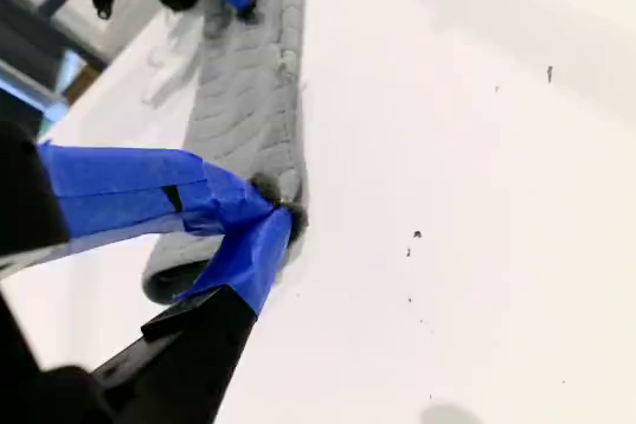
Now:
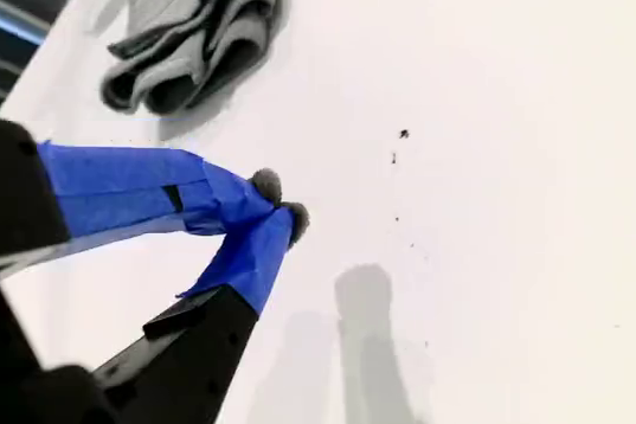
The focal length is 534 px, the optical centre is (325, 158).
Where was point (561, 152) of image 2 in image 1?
[529, 265]
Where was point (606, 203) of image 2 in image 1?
[558, 303]
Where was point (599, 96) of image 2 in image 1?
[555, 229]
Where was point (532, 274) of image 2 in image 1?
[507, 351]
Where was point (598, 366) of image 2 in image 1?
[551, 417]
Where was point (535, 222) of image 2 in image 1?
[510, 313]
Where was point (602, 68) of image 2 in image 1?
[557, 209]
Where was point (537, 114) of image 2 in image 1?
[512, 236]
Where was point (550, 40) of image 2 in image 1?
[522, 184]
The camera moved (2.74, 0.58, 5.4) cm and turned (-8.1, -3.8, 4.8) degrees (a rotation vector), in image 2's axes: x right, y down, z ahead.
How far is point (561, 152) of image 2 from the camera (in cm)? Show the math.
Match in image 1: (529, 265)
Lens distortion: small
With the camera's turn undone = (529, 265) rotated by (8.1, 3.8, -4.8) degrees = (572, 171)
Shift in y = 171 − 152 = 19 px
Pixels from centre = 171 − 158 = 13 px
Depth = (focal length × move down − pixels from centre × move ahead) / shift = (534 × 0.58 − 13 × 5.4) / 19 = (309.72 − 70.2) / 19 = 239.52 / 19 = 12.6 cm
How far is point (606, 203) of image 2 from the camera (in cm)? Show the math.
Match in image 1: (558, 303)
Lens distortion: small
With the camera's turn undone = (558, 303) rotated by (8.1, 3.8, -4.8) degrees = (603, 206)
Shift in x = 603 − 606 = -3 px, too small to triangulate
Estimated depth ≈ 11.5 cm
